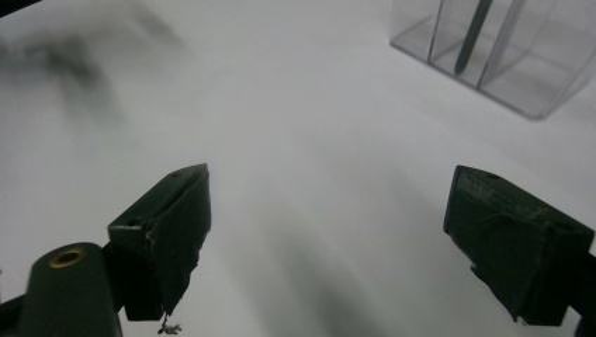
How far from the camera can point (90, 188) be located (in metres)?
0.211

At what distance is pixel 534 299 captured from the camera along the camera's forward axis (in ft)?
0.218

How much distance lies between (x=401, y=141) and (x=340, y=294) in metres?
0.102

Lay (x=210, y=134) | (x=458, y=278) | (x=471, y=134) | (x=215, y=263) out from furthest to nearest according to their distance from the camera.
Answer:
1. (x=210, y=134)
2. (x=471, y=134)
3. (x=215, y=263)
4. (x=458, y=278)

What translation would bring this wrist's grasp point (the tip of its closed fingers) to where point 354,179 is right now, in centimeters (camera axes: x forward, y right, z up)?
(7.1, 2.6, 0.0)

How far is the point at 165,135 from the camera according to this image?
230 mm

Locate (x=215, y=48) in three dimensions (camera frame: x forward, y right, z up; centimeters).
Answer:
(28.8, -7.7, 11.3)

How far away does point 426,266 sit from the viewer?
149 millimetres

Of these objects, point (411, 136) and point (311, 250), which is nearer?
point (311, 250)

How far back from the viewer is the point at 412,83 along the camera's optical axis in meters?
0.223

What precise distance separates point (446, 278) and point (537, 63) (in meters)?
0.129

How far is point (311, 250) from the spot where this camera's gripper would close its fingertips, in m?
0.062

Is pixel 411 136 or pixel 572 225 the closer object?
pixel 572 225

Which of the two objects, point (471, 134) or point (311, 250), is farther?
point (471, 134)

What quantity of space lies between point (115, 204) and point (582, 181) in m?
0.274

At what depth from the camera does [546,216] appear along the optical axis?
6.5 cm

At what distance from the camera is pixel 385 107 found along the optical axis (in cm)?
21.3

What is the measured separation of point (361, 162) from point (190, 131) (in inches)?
5.06

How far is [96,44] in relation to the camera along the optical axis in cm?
32.9

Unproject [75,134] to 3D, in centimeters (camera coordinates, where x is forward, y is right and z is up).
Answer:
(24.8, -18.2, 2.8)

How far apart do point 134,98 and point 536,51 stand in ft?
0.946

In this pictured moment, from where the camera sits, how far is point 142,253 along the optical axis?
6.4 cm

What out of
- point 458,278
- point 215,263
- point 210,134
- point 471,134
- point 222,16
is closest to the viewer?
point 458,278

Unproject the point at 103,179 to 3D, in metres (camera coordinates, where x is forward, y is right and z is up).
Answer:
(0.215, -0.137, -0.008)

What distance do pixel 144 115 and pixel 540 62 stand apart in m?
0.272

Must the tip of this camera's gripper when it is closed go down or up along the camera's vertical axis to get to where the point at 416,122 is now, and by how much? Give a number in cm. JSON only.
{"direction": "up", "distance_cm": 3.6}

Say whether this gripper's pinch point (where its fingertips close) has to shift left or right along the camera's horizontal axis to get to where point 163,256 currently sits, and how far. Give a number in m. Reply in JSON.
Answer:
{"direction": "left", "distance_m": 0.039}
